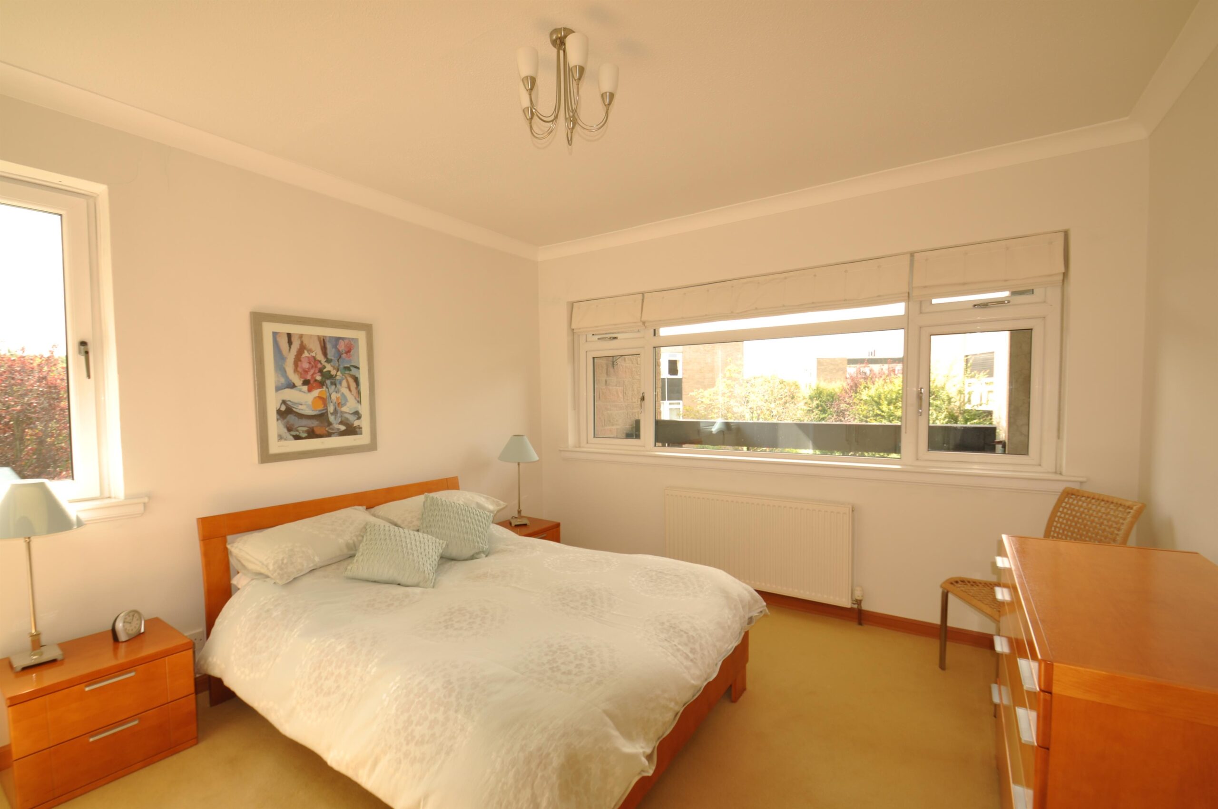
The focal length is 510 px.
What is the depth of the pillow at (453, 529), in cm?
282.3
